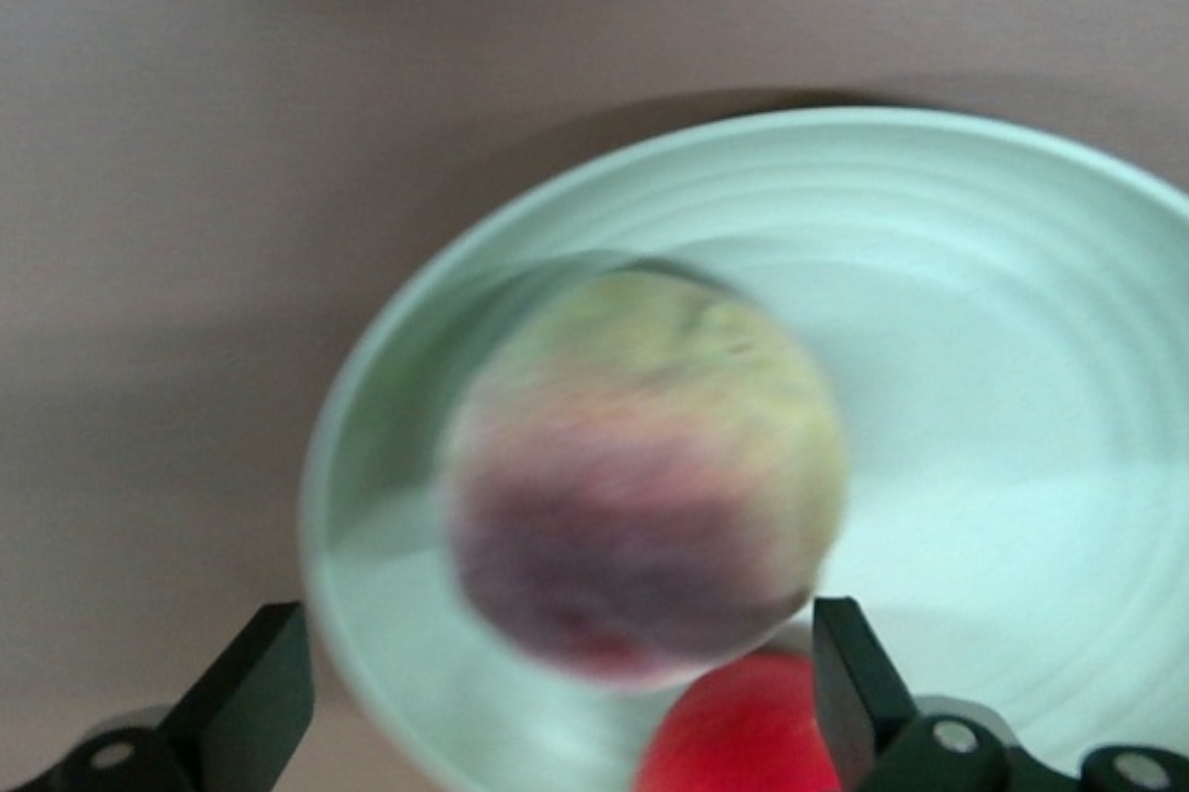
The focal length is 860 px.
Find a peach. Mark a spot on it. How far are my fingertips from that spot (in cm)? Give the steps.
Where the fingertips would meet: pixel (562, 616), depth: about 16.4 cm
Peach: pixel (645, 468), depth: about 14.1 cm
Ahead = object depth - fingertip depth = 14.1 - 16.4 = -2.3 cm
Right of the fingertips: about 1.5 cm
Down from the fingertips: about -3.3 cm
Total distance = sqrt(ahead^2 + right^2 + down^2) = sqrt((-2.3)^2 + 1.5^2 + (-3.3)^2) = 4.3 cm
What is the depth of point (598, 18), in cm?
16.1
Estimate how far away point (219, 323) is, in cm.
19.6
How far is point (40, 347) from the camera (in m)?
0.20
